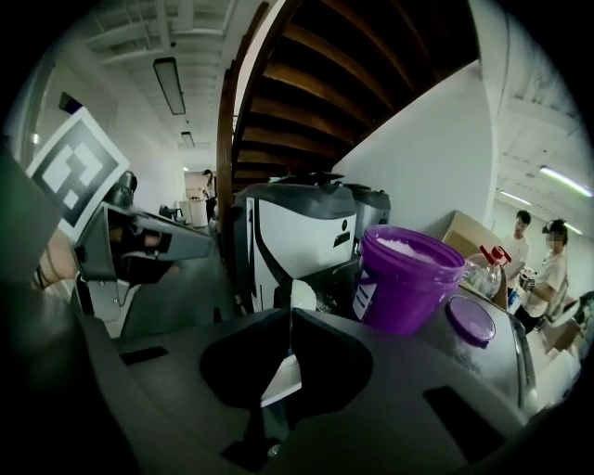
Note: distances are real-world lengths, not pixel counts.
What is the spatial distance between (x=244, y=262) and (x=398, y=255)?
78.7 centimetres

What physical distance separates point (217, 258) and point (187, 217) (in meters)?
2.29

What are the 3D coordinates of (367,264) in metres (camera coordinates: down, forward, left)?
(0.035, 0.184, -0.104)

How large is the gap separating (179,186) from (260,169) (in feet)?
10.96

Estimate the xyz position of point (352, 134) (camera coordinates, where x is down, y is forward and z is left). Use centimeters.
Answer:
(-114.7, 122.7, -62.7)

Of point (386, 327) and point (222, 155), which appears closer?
point (386, 327)

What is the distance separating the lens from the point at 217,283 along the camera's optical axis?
1.49 m

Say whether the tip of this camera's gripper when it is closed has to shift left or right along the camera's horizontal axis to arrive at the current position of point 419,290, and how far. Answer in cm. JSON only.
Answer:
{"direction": "right", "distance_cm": 15.2}

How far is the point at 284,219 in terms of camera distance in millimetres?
509

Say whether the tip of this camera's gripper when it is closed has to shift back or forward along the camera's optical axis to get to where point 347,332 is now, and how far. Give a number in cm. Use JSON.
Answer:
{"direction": "back", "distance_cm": 4.5}

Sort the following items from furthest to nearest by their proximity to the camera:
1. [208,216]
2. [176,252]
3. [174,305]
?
[208,216]
[174,305]
[176,252]

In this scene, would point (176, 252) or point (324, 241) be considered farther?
point (324, 241)

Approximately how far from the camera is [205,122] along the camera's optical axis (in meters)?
2.04

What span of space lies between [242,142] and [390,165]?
139.2 centimetres

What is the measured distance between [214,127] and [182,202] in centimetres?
205.6

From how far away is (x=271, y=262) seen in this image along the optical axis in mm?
595

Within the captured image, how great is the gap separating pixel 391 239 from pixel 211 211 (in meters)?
4.23

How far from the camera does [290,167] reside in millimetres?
1430

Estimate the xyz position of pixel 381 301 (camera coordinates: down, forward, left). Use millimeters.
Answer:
(83, 161, -118)

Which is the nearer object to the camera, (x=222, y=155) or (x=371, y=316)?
(x=371, y=316)

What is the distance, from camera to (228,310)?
114.5 centimetres

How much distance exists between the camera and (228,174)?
1234mm

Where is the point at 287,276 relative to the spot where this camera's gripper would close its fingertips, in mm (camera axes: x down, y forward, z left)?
(94, 460, 21)

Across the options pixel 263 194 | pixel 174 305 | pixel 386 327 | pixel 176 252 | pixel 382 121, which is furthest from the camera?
pixel 174 305

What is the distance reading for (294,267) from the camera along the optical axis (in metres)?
0.55

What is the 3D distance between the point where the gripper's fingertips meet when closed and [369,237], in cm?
15.4

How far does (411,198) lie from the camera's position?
103.6 cm
